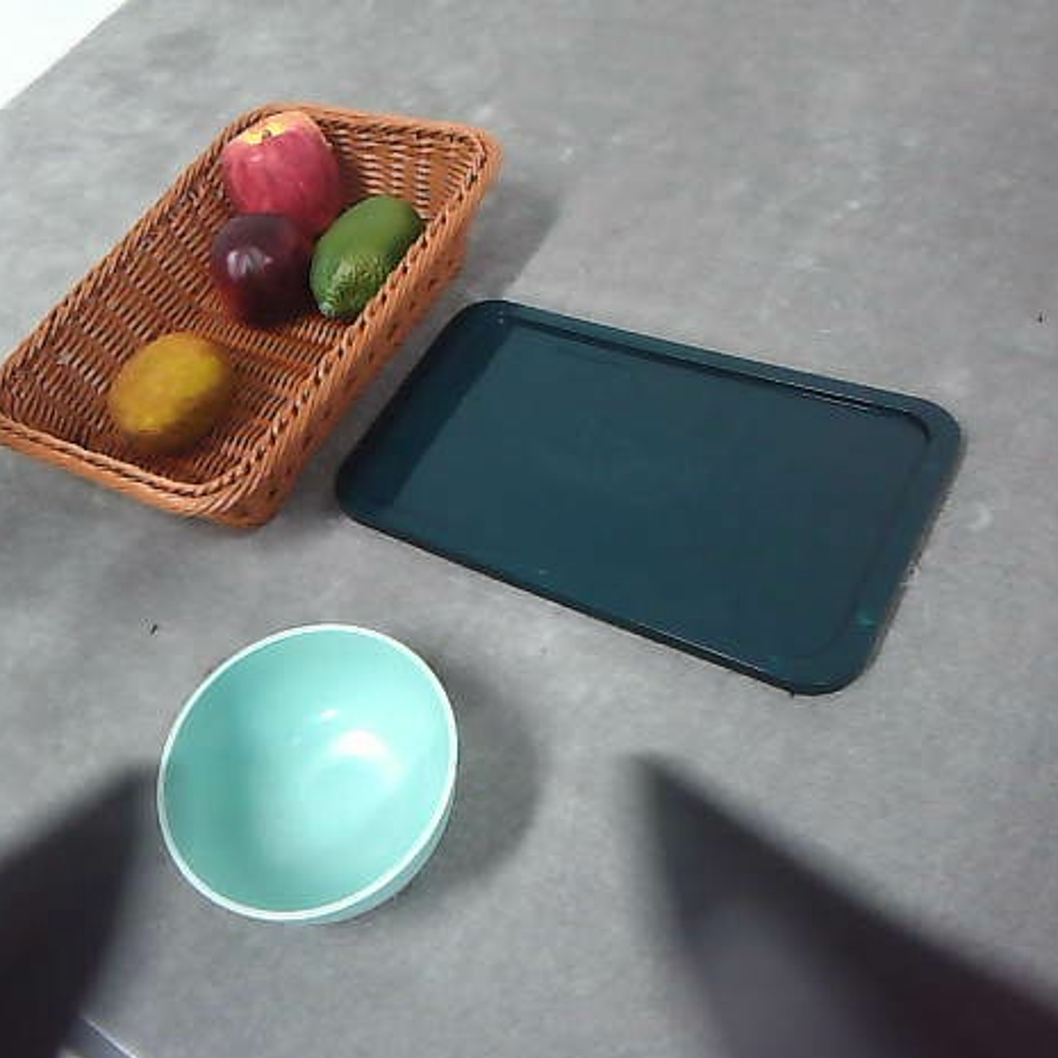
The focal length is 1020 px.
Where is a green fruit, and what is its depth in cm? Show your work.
Pixel: (365, 251)
Edges: (318, 305), (399, 198)
Apparent span = √((399 - 318)² + (305 - 198)²) = 134 px
Physical span ≈ 7.7 cm
Distance from the camera = focal length · physical span / apparent span = 1020 · 7.7 / 134 = 58.6 cm
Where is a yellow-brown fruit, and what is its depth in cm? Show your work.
Pixel: (171, 390)
Edges: (119, 431), (227, 351)
Apparent span = √((227 - 119)² + (431 - 351)²) = 134 px
Physical span ≈ 7.2 cm
Distance from the camera = focal length · physical span / apparent span = 1020 · 7.2 / 134 = 54.8 cm
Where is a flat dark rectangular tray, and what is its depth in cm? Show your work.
Pixel: (647, 488)
Edges: (409, 375), (913, 567)
Apparent span = √((913 - 409)² + (567 - 375)²) = 539 px
Physical span ≈ 27.1 cm
Distance from the camera = focal length · physical span / apparent span = 1020 · 27.1 / 539 = 51.3 cm
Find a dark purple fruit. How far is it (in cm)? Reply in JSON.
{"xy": [265, 260], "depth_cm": 56.9}
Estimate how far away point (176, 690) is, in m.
0.50
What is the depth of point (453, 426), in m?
0.55
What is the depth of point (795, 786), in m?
0.40
